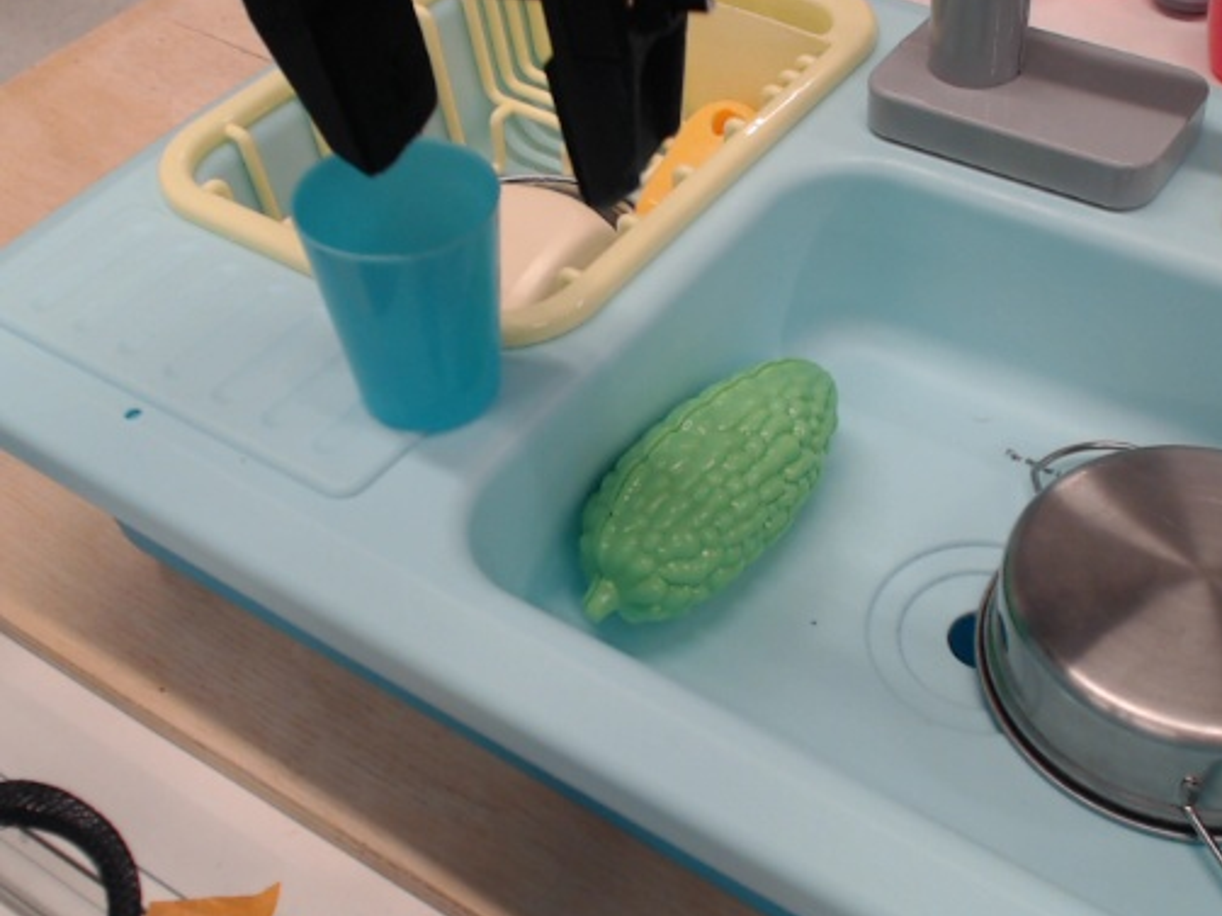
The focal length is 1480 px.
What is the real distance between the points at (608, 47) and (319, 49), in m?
0.062
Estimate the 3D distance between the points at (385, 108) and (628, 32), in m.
0.071
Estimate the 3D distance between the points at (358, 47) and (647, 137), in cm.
5.8
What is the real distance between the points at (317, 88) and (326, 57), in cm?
0.8
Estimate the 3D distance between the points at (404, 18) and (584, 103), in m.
0.060
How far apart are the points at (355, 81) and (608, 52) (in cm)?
6.4
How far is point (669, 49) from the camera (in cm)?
26.9
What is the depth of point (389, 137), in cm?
29.4
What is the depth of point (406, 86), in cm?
29.6
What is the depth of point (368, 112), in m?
0.286
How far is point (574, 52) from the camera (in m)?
0.246
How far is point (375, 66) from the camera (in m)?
0.285
